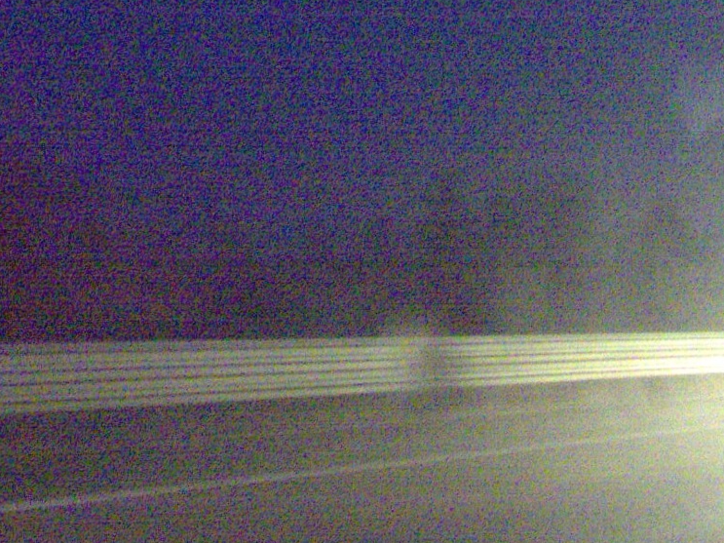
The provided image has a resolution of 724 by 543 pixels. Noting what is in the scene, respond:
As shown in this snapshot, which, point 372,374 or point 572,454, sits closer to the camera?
point 572,454

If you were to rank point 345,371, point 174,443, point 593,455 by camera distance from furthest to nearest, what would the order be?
1. point 345,371
2. point 174,443
3. point 593,455

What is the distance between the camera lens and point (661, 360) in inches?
641

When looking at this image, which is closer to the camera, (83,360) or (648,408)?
(83,360)

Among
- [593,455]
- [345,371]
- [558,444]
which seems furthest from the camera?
[345,371]

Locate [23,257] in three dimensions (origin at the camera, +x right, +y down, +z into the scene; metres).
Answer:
(-24.67, -0.88, 76.76)

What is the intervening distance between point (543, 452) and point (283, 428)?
3.65 metres

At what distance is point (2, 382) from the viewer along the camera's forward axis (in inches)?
429

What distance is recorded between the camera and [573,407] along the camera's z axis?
47.3ft

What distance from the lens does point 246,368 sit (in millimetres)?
12338

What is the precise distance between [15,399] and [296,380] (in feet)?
10.9

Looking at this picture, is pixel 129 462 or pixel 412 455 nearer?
pixel 412 455

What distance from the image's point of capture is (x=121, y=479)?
11.4 meters

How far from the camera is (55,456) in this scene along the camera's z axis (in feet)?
35.3

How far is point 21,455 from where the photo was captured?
1057 centimetres

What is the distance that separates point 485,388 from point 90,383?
6789 mm

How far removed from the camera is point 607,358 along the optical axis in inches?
613

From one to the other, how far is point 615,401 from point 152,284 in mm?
57609

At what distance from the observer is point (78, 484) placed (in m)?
11.1

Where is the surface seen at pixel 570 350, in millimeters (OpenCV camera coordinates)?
(3355, 1217, 15125)

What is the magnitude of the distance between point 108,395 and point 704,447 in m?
6.68

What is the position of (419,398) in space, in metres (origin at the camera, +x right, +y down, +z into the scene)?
(0.90, 1.86, 14.69)

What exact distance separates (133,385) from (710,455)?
6.55m
